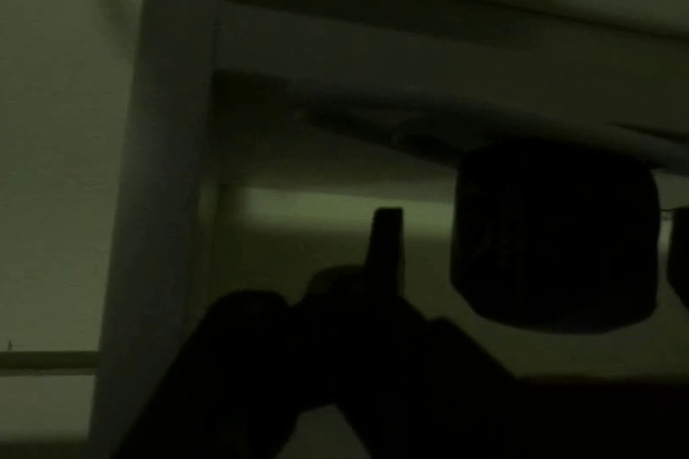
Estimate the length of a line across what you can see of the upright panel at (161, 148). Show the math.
Real size ≈ 1.2 cm
Endpoints: (124, 144), (203, 153)
Size in the image = sqrt((203 - 124)^2 + (153 - 144)^2) = 80 px
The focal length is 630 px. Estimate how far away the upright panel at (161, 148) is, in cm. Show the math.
Distance = focal length * real size / size in the image = 630 * 1.2 / 80 = 9.4 cm
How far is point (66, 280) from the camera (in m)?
0.460
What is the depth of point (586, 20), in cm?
56.4
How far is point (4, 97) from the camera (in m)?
0.454
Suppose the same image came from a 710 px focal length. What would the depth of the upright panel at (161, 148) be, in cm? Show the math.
Distance = focal length * real size / size in the image = 710 * 1.2 / 80 = 10.7 cm
